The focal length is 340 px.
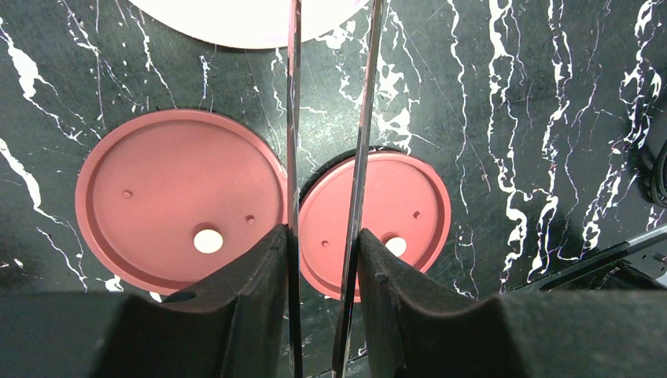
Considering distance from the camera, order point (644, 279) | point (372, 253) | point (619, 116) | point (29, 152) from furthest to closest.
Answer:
point (644, 279), point (619, 116), point (29, 152), point (372, 253)

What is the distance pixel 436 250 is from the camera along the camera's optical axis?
1.054 feet

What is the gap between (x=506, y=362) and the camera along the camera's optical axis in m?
0.032

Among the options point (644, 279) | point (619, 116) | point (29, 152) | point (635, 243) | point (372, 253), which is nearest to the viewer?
point (372, 253)

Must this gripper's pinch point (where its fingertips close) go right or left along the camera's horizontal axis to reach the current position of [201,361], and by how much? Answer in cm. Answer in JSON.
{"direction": "left", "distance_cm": 1.8}

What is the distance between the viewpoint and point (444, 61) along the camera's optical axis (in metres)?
0.266

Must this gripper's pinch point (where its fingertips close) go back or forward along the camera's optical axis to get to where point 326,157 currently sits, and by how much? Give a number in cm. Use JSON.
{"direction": "forward", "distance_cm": 12.1}

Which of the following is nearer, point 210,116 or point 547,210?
point 210,116

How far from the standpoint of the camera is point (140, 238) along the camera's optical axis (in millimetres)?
251

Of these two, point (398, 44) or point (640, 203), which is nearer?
point (398, 44)

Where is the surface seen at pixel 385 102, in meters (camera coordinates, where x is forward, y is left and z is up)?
(0.266, -0.045, 0.070)

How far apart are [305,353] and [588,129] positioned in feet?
1.188

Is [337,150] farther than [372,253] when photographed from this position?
Yes

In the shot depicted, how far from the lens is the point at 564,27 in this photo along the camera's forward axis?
0.282 m

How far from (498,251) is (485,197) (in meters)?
0.075

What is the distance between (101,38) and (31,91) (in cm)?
5.3

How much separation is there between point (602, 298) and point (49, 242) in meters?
0.305

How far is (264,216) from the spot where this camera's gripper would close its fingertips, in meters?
0.131

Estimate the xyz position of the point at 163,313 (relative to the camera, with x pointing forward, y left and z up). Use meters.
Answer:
(0.041, 0.020, -0.015)

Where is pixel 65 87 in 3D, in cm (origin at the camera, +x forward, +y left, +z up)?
(20.6, 16.0, 6.4)

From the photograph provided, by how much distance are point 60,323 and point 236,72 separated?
0.220m

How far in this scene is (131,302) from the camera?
0.035m

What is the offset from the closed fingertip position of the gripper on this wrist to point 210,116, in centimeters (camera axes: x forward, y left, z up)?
(7.4, 7.5, 6.8)

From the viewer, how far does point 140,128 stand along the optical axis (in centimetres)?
22.2

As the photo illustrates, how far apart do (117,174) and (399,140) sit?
21.2 cm

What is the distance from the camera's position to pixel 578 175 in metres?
0.354

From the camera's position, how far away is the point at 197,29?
0.630 feet
